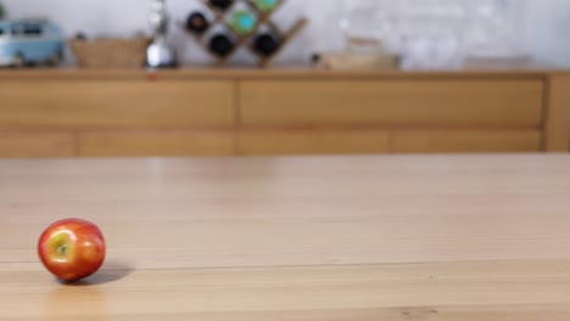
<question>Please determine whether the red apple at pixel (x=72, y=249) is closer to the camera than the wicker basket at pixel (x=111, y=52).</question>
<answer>Yep.</answer>
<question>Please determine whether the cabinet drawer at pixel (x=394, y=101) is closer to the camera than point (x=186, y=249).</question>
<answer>Nope.</answer>
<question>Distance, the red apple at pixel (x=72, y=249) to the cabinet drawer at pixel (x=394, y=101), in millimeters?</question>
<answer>1467 mm.</answer>
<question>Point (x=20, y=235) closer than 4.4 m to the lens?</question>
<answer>Yep.</answer>
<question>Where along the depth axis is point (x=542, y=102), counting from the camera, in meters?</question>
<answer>3.044 m.</answer>
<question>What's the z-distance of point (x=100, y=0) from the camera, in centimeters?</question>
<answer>327.4 cm.</answer>
